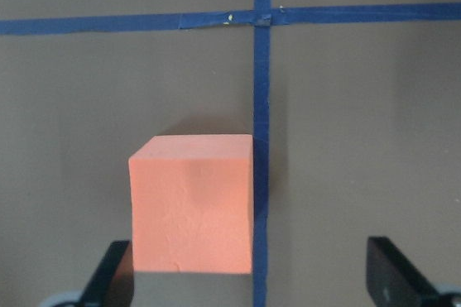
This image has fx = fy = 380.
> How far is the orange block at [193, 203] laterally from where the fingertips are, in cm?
Left by 2.4 centimeters.
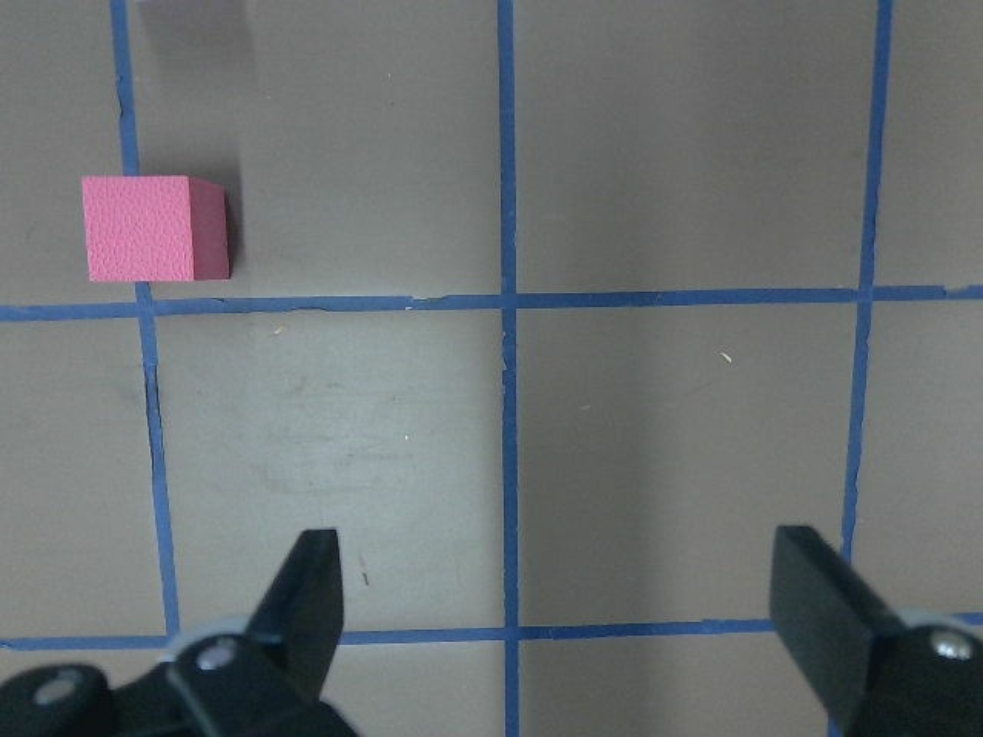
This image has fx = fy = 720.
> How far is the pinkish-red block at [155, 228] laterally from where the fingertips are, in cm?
Left by 21.5 centimeters.
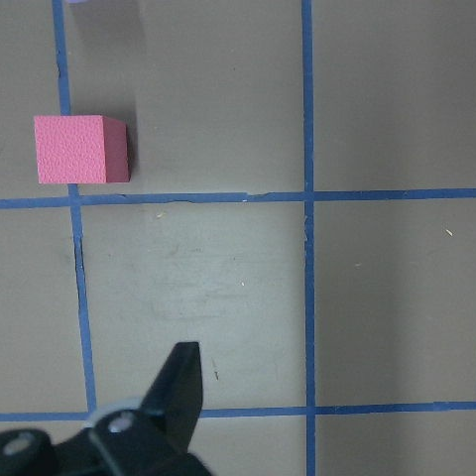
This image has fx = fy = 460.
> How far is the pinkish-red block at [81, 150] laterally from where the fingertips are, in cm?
Left by 21.5 centimeters.
